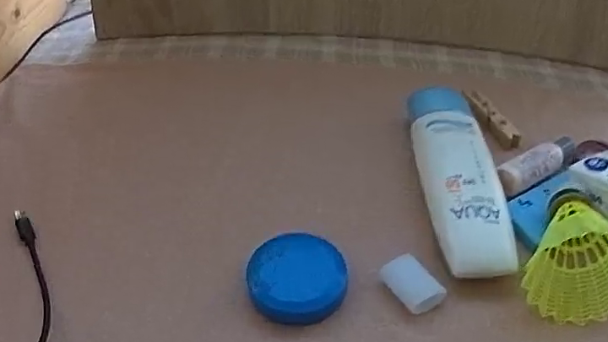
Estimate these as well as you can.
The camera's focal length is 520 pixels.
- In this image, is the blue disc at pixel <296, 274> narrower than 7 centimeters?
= yes
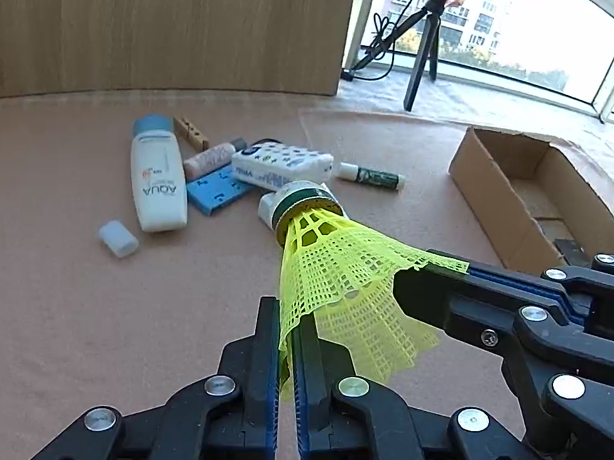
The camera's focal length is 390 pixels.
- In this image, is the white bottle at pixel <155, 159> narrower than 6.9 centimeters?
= yes
